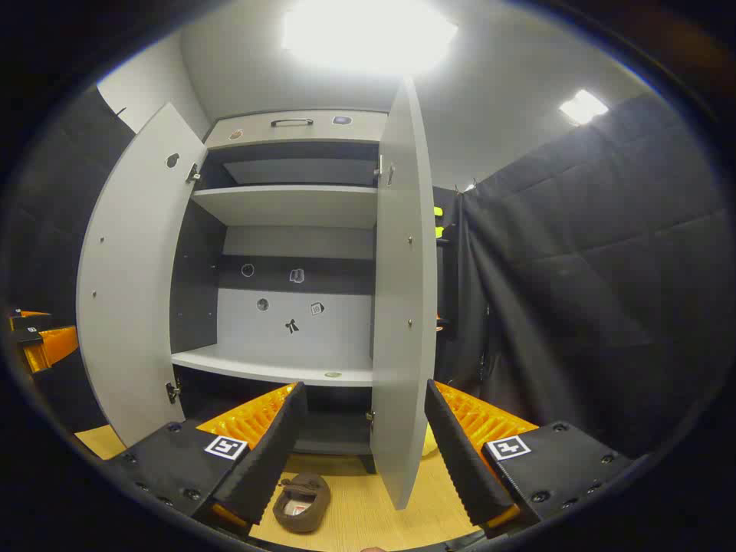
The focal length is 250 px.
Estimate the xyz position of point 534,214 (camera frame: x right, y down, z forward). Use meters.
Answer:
(0.702, -0.300, 0.833)

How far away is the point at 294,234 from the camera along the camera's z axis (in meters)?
0.764

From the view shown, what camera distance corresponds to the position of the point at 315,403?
0.639m

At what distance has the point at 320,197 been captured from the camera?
1.854ft

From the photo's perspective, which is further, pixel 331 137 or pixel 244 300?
pixel 244 300

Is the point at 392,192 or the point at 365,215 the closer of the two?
the point at 392,192

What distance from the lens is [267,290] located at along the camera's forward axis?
72.7 centimetres

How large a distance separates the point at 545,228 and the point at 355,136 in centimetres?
80.2

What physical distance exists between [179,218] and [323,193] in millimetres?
377

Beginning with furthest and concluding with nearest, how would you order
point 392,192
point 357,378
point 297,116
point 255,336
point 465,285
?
point 465,285
point 255,336
point 297,116
point 357,378
point 392,192

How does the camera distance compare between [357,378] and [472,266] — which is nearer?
[357,378]

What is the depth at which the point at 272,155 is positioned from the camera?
1.948 feet

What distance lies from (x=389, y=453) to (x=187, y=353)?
21.24 inches

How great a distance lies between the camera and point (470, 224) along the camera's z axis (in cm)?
128.4

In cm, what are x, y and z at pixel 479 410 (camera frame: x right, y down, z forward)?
(5.5, 7.4, 9.4)

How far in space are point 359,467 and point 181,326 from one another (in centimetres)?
60.7

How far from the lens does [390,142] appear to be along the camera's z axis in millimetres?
405

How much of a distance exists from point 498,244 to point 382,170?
831mm

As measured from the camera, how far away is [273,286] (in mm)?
731

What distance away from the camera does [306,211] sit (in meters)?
0.655

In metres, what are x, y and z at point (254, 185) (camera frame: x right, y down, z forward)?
(-0.402, -0.368, 0.750)

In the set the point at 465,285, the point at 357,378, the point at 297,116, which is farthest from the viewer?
the point at 465,285

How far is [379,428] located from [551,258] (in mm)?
879
